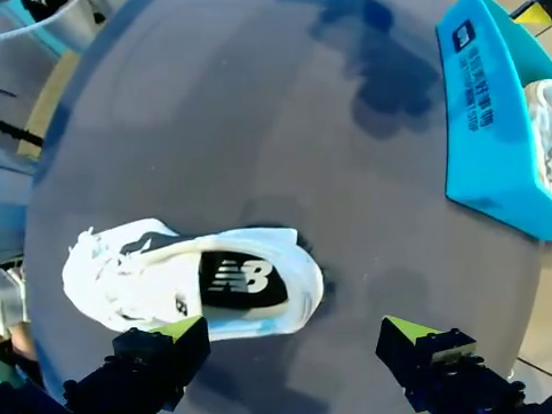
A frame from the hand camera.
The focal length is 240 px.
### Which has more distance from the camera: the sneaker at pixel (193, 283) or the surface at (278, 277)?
The surface at (278, 277)

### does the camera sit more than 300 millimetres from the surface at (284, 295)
No

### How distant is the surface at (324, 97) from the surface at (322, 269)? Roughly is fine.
200 millimetres

